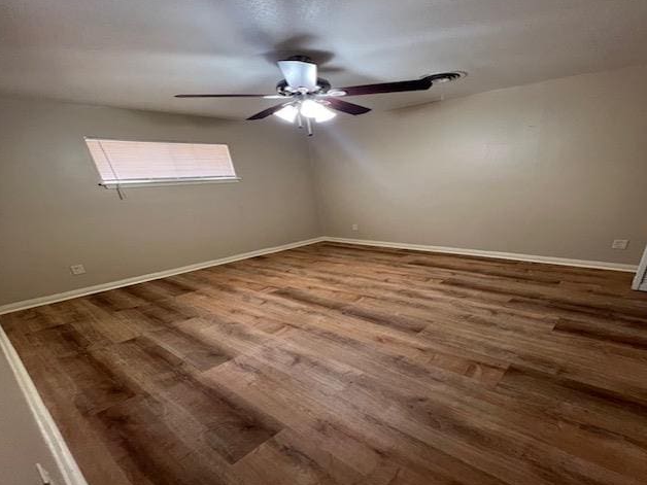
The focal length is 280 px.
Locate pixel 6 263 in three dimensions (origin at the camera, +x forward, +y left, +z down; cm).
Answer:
(287, 324, 21)

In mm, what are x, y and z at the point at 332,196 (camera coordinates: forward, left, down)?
(5138, -166, -862)

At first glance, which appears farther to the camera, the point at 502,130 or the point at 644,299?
the point at 502,130

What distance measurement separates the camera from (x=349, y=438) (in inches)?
49.3

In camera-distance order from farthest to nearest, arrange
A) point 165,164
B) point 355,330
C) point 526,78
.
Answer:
point 165,164 → point 526,78 → point 355,330

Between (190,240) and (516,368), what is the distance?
3.98 m

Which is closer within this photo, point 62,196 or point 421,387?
point 421,387

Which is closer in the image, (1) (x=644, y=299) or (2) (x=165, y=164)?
(1) (x=644, y=299)

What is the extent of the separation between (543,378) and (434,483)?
37.2 inches

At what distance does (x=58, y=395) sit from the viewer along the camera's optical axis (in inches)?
64.7

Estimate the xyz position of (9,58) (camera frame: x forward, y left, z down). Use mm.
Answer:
(1848, 2080, -1224)

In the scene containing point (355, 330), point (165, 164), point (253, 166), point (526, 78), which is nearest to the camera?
point (355, 330)

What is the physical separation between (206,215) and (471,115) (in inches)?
151

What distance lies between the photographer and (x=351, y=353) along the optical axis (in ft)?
6.14

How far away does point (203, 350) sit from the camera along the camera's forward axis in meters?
2.02

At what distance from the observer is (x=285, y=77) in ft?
6.81

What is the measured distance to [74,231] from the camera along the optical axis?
3198 mm

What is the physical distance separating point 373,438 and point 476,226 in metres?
3.26

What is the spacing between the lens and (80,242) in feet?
10.6

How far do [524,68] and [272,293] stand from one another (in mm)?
3246

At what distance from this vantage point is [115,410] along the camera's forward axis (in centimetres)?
151

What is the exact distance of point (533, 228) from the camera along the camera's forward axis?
10.8 feet

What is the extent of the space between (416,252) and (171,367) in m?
3.43
